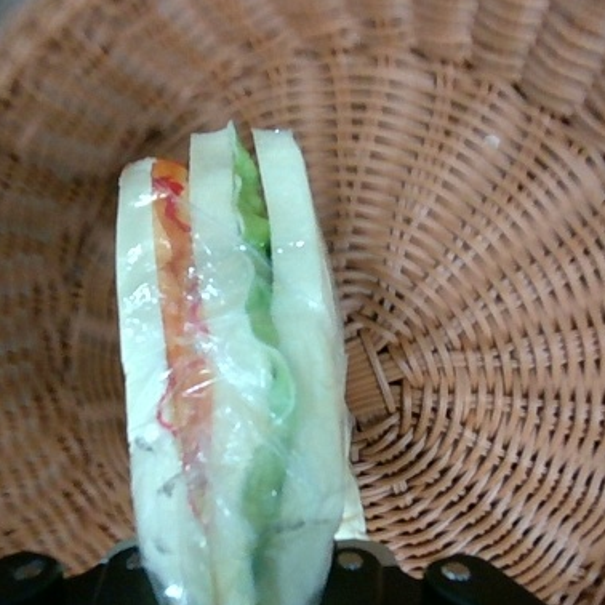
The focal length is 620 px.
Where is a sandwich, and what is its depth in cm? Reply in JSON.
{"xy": [228, 399], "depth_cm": 11.4}
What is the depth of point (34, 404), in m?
0.233
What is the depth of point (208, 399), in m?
0.114
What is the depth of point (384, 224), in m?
0.205
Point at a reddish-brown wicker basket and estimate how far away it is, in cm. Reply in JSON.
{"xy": [548, 290], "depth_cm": 19.6}
